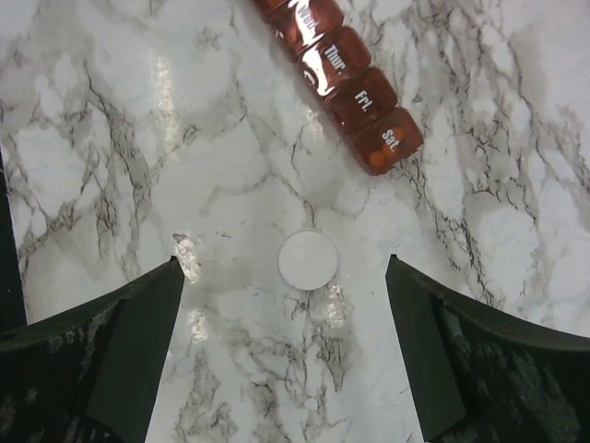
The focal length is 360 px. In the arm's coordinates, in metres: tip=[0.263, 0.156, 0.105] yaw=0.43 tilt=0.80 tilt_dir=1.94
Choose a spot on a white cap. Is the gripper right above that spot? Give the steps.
White cap: pixel (308, 256)
Spot straight below the gripper: (280, 244)
Gap right in the image ≈ 0.019 m
Gap up in the image ≈ -0.007 m
Image right, in the arm's axes = (cos(yaw), sin(yaw)) = (cos(0.43), sin(0.43)) = (0.909, 0.417)
Image up, in the arm's axes = (-sin(yaw), cos(yaw)) = (-0.417, 0.909)
Move = gap right * image right + gap up * image up = 0.019 * (0.909, 0.417) + (-0.007) * (-0.417, 0.909) = (0.020, 0.002) m
Target = tip + move = (0.263, 0.156) + (0.020, 0.002) = (0.283, 0.158) m
Distance to move = sqrt(0.020^2 + 0.002^2) = 0.02010 m
Lined up (within 0.02 m)? 0.02010 >= 0.02, so no
